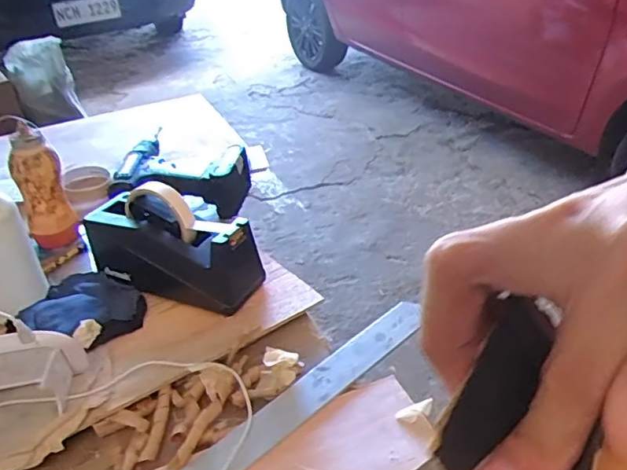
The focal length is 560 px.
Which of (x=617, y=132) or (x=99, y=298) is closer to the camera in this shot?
(x=99, y=298)

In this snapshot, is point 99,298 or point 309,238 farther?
point 309,238

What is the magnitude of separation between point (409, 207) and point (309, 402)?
5.423 feet

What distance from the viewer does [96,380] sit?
0.543 metres

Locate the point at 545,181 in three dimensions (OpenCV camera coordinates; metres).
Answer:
(0.839, -0.193, 2.000)

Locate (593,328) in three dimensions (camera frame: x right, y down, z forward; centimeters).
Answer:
(8.1, 2.7, 16.1)

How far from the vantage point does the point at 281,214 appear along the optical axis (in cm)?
219.4

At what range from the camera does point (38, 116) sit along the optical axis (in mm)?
2022

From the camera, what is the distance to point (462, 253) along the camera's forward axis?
6.61 inches

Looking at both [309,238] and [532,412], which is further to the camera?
[309,238]

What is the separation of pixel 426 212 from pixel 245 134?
109.0 cm

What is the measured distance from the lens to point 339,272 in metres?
1.833

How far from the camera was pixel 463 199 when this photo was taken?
7.004ft

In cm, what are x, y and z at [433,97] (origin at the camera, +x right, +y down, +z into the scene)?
(62.4, -71.2, 284.3)

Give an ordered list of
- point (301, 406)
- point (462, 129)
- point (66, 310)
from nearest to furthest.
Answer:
point (301, 406) < point (66, 310) < point (462, 129)

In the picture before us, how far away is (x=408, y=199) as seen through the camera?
218.9 cm

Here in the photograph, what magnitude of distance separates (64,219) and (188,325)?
0.282m

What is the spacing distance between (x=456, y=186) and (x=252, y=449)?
6.291 feet

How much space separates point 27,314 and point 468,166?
2.042 meters

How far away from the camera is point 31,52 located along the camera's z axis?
192.7 centimetres

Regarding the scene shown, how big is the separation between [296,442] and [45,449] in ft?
0.705

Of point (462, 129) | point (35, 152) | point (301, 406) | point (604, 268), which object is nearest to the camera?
point (604, 268)

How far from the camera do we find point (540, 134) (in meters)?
2.366
